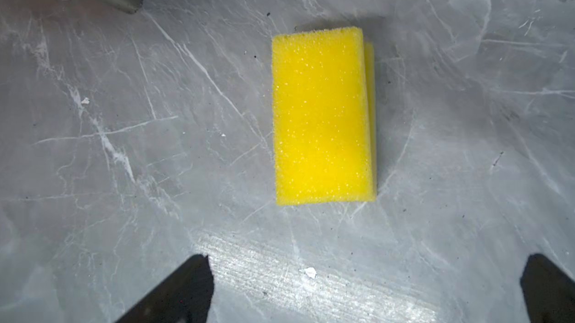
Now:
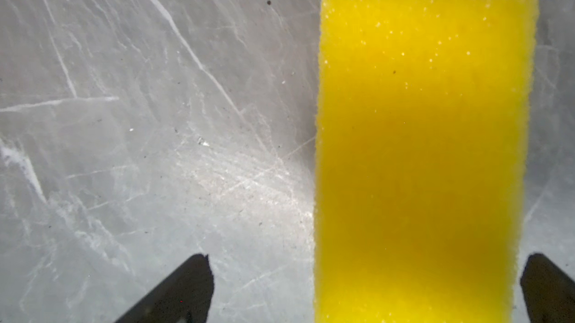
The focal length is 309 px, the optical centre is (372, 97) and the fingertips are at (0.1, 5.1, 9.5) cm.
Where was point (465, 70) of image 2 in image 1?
[335, 66]
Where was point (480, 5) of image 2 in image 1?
[336, 37]
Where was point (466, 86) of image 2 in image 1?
[337, 73]
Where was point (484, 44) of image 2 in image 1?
[340, 53]
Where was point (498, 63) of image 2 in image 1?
[347, 60]
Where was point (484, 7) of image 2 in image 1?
[338, 37]
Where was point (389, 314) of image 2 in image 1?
[312, 186]
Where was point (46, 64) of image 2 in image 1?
[141, 104]
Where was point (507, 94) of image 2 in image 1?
[352, 72]
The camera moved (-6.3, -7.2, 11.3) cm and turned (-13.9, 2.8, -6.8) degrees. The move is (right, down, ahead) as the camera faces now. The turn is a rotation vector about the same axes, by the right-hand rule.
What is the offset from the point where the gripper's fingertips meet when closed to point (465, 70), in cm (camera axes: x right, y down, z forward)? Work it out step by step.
Match in image 1: (335, 66)
Lens distortion: small
Without the rotation = (335, 66) rotated by (13.9, -2.8, 6.8) degrees = (326, -19)
Disparity in x = 326 - 465 = -139 px
Pixels from centre = 326 - 372 = -46 px
Depth = (focal length × move right - pixels from centre × move ahead) / disparity = (309 × (-6.3) - (-46) × 11.3) / (-139) = (-1946.7 - (-519.8)) / (-139) = -1426.9 / (-139) = 10.3 cm
Right of the camera = (x - centre x) × depth / focal length = (465 - 372) × 10.3 / 309 = 3.1 cm
Down from the camera = (y - centre y) × depth / focal length = (70 - 97) × 10.3 / 309 = -0.9 cm
From the fingertips = (right, down, depth) - fingertips = (3.1, -0.9, 10.3) - (0.1, 5.1, 9.5) = (3.0, -6.0, 0.8) cm
Is that point where the fingertips would close? no
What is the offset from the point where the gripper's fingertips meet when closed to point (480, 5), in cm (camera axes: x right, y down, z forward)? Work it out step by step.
Match in image 1: (336, 37)
Lens distortion: small
Without the rotation = (336, 37) rotated by (13.9, -2.8, 6.8) degrees = (330, -52)
Disparity in x = 330 - 480 = -150 px
Pixels from centre = 330 - 372 = -42 px
Depth = (focal length × move right - pixels from centre × move ahead) / disparity = (309 × (-6.3) - (-42) × 11.3) / (-150) = (-1946.7 - (-474.6)) / (-150) = -1472.1 / (-150) = 9.8 cm
Right of the camera ≈ 3.4 cm
Down from the camera ≈ -2.7 cm
From the fingertips = (right, down, depth) - fingertips = (3.4, -2.7, 9.8) - (0.1, 5.1, 9.5) = (3.3, -7.8, 0.3) cm
Is that point where the fingertips would close? no
